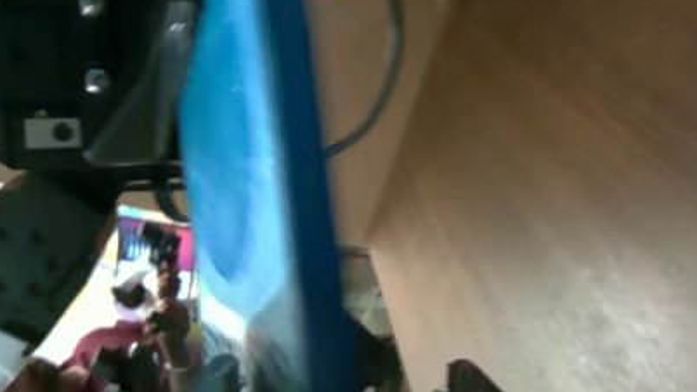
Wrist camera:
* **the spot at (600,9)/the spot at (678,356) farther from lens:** the spot at (600,9)
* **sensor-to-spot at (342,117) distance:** 30.1 inches
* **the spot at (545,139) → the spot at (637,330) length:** 7.0 inches
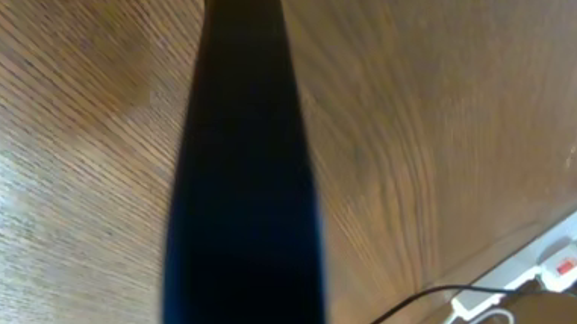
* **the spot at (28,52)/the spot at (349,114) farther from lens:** the spot at (349,114)
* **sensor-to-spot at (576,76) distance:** 12.2 inches
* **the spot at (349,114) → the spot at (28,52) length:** 5.1 inches
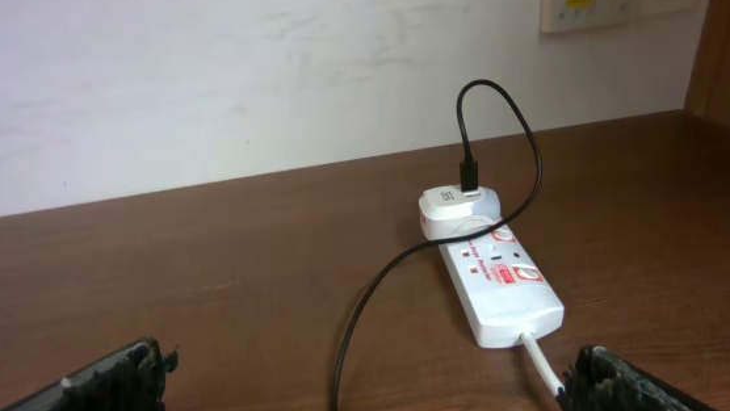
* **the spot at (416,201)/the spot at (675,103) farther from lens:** the spot at (675,103)
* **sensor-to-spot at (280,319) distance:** 14.0 inches
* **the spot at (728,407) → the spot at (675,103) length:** 21.9 inches
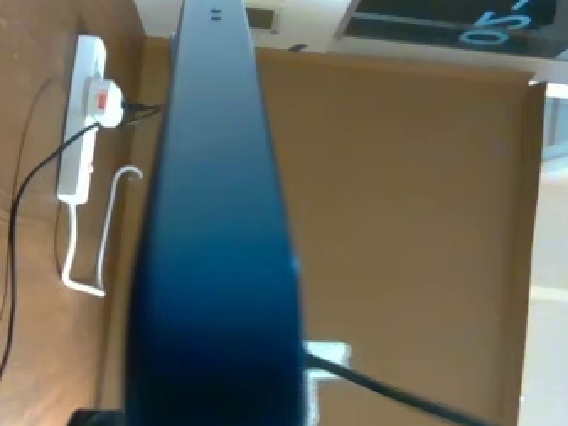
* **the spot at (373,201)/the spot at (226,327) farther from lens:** the spot at (373,201)
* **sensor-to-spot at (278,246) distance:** 2.6 inches
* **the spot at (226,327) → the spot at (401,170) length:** 42.3 inches
